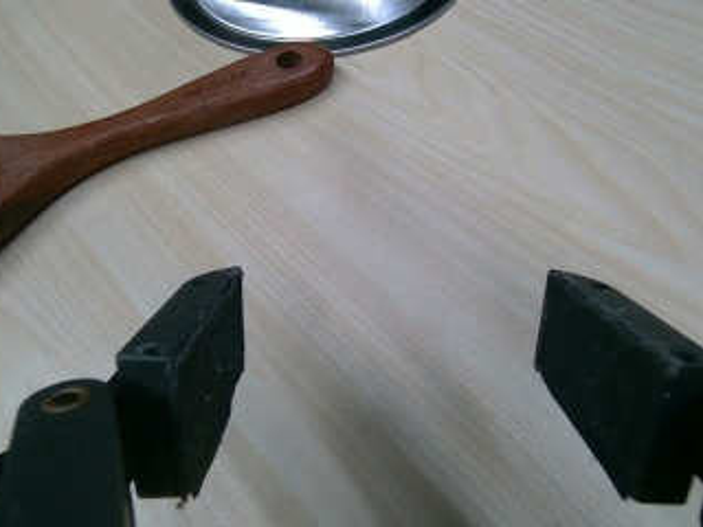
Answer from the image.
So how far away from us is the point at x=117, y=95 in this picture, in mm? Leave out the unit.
194

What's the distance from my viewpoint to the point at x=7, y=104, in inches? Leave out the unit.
7.7

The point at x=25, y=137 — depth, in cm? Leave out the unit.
16.4

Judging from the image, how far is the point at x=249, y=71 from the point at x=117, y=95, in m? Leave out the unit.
0.060

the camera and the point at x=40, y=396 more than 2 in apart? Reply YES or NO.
YES

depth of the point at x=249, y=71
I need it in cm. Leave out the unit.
17.7

